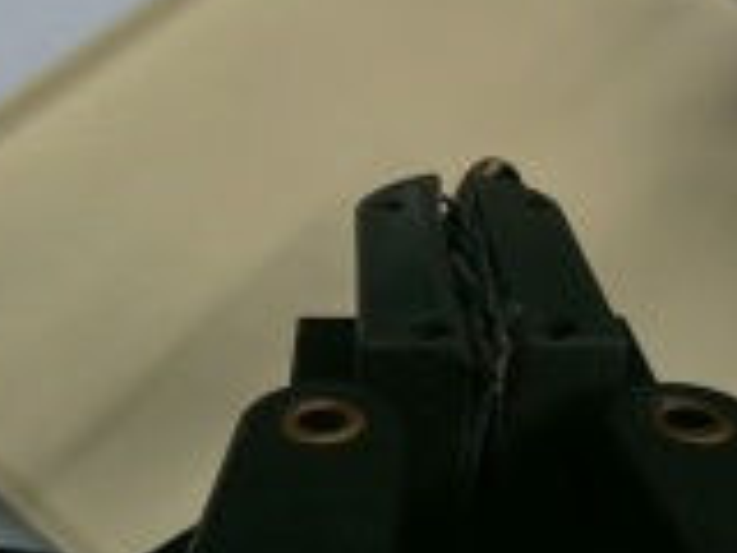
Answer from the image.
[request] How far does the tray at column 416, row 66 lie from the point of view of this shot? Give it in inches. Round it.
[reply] Roughly 15 in.
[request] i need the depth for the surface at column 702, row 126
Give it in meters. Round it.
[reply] Roughly 0.41 m.
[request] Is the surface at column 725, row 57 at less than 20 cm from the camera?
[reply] No.
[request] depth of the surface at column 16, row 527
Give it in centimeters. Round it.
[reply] Roughly 27 cm.
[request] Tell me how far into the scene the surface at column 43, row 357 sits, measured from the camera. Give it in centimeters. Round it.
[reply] Roughly 29 cm.
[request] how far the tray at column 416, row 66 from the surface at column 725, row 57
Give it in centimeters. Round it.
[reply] Roughly 15 cm.
